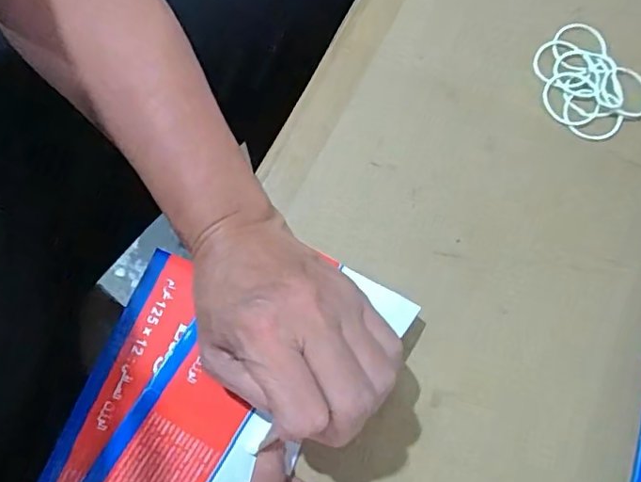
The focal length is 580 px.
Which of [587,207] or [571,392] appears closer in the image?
[571,392]

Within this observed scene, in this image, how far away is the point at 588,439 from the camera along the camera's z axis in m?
0.310

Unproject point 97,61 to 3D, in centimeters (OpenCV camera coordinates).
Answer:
(-11.3, -9.0, 28.5)

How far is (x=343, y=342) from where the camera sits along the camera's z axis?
25.0cm

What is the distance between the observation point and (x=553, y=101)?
375mm

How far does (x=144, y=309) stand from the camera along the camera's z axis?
0.314 metres

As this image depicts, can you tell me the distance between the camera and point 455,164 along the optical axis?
0.358 metres

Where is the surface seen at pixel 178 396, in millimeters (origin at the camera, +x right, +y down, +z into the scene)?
(-75, 81, 298)

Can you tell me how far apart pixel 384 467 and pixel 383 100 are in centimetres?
21.8

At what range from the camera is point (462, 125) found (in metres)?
0.366

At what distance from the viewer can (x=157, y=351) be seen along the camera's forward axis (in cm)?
30.9

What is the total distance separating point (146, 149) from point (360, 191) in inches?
5.13

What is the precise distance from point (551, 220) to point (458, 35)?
0.137m

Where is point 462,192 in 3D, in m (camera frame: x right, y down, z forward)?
(0.086, -0.029, 0.354)

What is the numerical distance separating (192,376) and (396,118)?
0.199 m

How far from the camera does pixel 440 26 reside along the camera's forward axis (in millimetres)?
387

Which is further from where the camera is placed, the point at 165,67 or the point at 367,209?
the point at 367,209

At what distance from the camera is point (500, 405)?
31.6 centimetres

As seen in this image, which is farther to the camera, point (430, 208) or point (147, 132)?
point (430, 208)

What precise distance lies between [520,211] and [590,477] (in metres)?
0.149

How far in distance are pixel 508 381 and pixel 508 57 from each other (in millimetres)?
208
